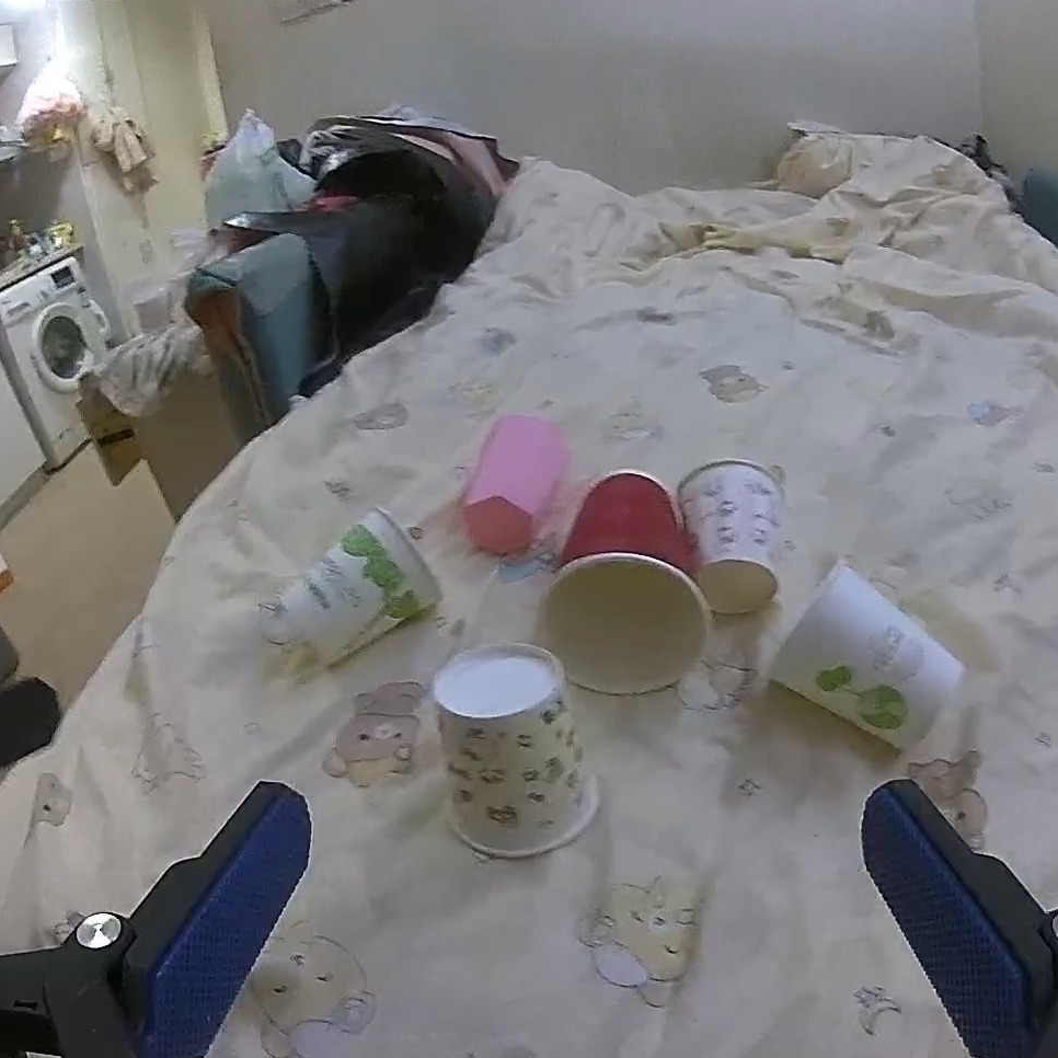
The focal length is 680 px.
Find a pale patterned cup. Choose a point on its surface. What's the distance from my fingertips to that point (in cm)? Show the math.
Where the fingertips would meet: pixel (590, 781), depth ≈ 12.9 cm
Pale patterned cup: pixel (731, 530), depth ≈ 36.9 cm
Ahead = object depth - fingertip depth = 36.9 - 12.9 = 24.0 cm
Right of the fingertips ≈ 8.0 cm
Down from the fingertips ≈ -7.3 cm
Total distance = √(ahead² + right² + down²) = √(24.0² + 8.0² + (-7.3)²) = 26.3 cm
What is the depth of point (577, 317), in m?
0.758
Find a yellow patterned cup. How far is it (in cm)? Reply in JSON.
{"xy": [514, 756], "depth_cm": 25.4}
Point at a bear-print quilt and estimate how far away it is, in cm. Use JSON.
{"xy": [722, 1016], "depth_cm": 21.0}
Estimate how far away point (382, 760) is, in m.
0.322
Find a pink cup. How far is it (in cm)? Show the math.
Location: (510, 497)
Edge pixels: (474, 471), (555, 501)
Size in pixels = √((555 - 474)² + (501 - 471)²) = 86 px
Real size ≈ 5.9 cm
Distance from the camera = focal length × real size / size in pixels = 680 × 5.9 / 86 = 46.7 cm
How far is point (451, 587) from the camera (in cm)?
42.9
